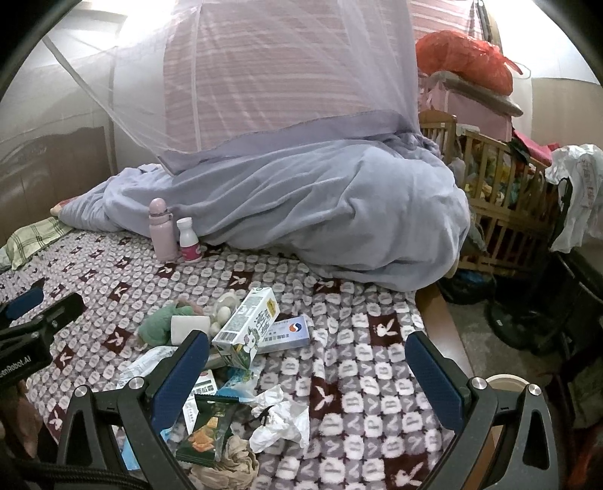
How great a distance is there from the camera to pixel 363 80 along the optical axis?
392mm

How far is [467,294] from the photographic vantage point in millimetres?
942

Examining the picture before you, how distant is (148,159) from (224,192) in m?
1.653

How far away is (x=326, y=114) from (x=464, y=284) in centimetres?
97.1

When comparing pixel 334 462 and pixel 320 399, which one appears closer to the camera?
pixel 334 462

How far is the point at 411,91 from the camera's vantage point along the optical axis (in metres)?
0.406

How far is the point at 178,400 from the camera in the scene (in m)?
0.071

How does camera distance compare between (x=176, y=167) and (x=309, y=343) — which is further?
(x=176, y=167)

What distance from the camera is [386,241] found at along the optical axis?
345 mm

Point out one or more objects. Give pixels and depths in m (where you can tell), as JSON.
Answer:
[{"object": "blue-and-white box", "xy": [286, 333], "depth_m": 0.321}, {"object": "wooden crib", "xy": [501, 203]}, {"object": "dark green snack packet", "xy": [205, 430], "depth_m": 0.176}, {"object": "milk carton", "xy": [247, 326], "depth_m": 0.273}]

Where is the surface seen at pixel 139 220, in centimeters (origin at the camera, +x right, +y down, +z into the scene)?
(-51.6, -14.7, 58.9)

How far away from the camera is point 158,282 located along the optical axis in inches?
17.98

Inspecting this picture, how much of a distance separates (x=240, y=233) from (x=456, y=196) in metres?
0.439

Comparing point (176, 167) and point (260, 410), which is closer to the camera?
point (260, 410)

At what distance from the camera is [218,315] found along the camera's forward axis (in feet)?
0.970

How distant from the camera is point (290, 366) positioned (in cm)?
29.5

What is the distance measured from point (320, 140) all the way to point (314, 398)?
1.833 feet

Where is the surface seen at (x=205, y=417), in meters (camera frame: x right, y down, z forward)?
(-0.104, 0.160, 0.194)
